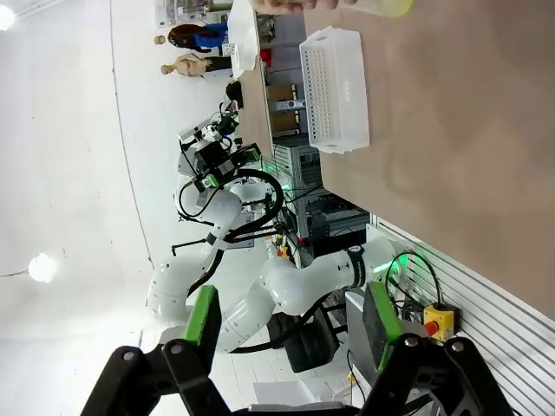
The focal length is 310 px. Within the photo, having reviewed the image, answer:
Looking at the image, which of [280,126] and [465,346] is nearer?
[465,346]

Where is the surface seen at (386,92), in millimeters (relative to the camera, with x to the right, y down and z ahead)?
(216, -243, 579)

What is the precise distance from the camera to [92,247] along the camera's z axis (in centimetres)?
370.3

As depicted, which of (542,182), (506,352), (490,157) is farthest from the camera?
(506,352)

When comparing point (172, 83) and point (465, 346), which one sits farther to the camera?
point (172, 83)

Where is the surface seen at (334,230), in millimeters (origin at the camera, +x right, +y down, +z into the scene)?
(376, 125, 2141)

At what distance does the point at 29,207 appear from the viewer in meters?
3.288

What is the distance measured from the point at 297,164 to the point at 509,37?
1626 mm

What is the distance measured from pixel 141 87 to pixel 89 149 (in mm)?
1018

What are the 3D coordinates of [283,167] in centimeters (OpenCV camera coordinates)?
(2.2, -29.7, 208.4)

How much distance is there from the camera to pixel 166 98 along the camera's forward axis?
349.8 cm

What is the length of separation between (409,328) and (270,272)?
0.781 metres

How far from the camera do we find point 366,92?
2.130 feet

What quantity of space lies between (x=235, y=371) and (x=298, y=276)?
8.001 ft

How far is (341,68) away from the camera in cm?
61.3

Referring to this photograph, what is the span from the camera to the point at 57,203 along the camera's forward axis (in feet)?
11.190

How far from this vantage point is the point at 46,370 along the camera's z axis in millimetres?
2460

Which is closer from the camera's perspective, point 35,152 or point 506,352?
point 506,352

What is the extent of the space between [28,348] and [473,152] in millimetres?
4441

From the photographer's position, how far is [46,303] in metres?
3.443

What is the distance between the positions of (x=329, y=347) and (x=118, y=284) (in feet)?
9.924

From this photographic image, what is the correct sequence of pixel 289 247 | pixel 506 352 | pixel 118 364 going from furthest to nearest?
pixel 289 247, pixel 506 352, pixel 118 364

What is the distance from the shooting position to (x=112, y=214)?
368.1 centimetres
